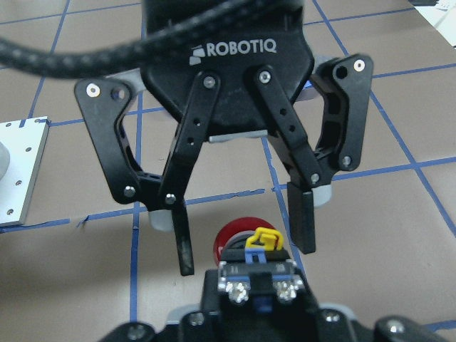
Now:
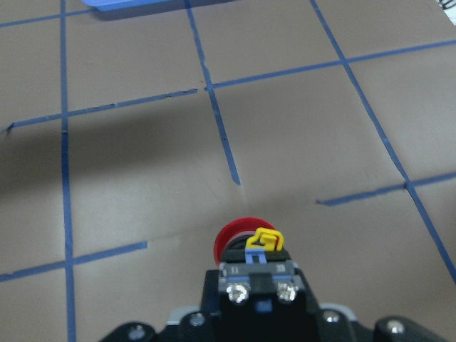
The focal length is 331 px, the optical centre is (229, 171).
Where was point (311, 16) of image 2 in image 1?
[376, 117]
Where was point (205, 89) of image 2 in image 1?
[272, 189]
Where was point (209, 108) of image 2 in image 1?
[277, 210]
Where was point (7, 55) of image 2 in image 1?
[88, 149]
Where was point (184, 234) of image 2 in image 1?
out of view
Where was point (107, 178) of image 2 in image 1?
[174, 280]
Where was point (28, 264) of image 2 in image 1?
out of view
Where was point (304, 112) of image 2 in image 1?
[377, 219]
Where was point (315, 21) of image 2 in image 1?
[381, 123]
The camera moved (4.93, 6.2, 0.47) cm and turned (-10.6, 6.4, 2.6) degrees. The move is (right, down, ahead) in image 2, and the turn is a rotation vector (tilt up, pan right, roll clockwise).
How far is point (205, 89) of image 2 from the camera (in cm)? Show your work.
In image 1: (272, 189)
Lens distortion: small
Corrected for the turn = (272, 189) rotated by (10.6, -6.4, -2.6) degrees = (234, 126)
Shift in y = 126 - 89 = 37 px
Pixels from centre = 126 - 171 = -45 px
Depth = (focal length * move down - pixels from centre * move ahead) / shift = (331 * 6.2 - (-45) * 0.47) / 37 = (2052.2 - (-21.15)) / 37 = 2073.35 / 37 = 56.0 cm
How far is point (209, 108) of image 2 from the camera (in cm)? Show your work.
In image 1: (277, 210)
Lens distortion: small
Corrected for the turn = (277, 210) rotated by (10.6, -6.4, -2.6) degrees = (240, 147)
Shift in y = 147 - 108 = 39 px
Pixels from centre = 147 - 171 = -24 px
Depth = (focal length * move down - pixels from centre * move ahead) / shift = (331 * 6.2 - (-24) * 0.47) / 39 = (2052.2 - (-11.28)) / 39 = 2063.48 / 39 = 52.9 cm
